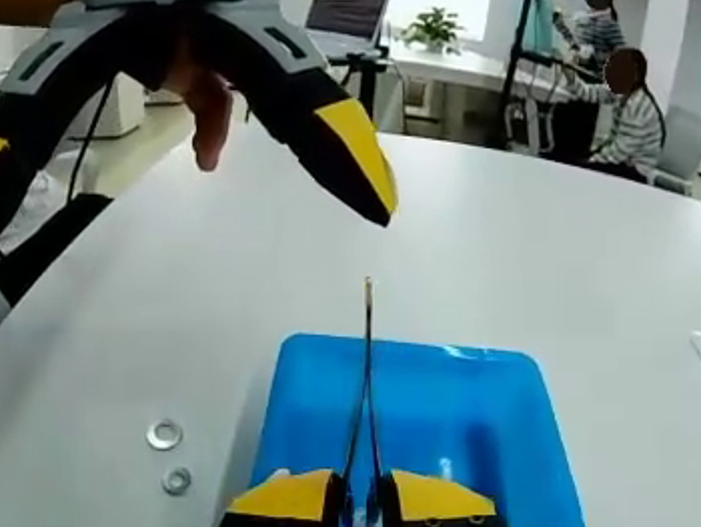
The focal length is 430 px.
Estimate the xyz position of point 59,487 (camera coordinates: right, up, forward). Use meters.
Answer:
(-0.147, -0.109, 0.151)

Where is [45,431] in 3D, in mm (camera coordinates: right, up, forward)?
(-171, -90, 175)

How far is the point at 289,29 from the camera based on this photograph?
0.167 m

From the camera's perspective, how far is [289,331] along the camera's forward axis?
0.268 metres

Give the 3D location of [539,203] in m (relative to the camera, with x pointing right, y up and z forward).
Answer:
(0.239, 0.078, 0.497)

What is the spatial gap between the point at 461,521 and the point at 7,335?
12.27 inches

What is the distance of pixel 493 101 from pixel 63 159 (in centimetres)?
243.6

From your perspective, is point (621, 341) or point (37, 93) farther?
point (621, 341)

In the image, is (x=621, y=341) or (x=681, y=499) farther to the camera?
(x=621, y=341)

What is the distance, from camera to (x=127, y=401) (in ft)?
0.673

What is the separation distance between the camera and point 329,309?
0.291 m

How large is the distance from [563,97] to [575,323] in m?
2.055

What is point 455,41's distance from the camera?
2.807 meters

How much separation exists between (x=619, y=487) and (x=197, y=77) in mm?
319

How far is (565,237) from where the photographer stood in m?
0.424

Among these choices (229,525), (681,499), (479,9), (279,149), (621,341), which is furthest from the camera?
(479,9)

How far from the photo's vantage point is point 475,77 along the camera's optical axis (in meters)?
1.906

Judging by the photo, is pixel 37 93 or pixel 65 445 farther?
pixel 65 445

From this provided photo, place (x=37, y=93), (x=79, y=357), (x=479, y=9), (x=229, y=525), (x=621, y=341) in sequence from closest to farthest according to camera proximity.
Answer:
1. (x=229, y=525)
2. (x=37, y=93)
3. (x=79, y=357)
4. (x=621, y=341)
5. (x=479, y=9)

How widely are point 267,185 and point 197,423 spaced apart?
12.15 inches

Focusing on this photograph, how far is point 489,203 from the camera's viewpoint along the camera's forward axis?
1.561ft

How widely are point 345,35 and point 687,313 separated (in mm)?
748

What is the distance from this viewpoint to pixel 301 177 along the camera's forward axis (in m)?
0.484
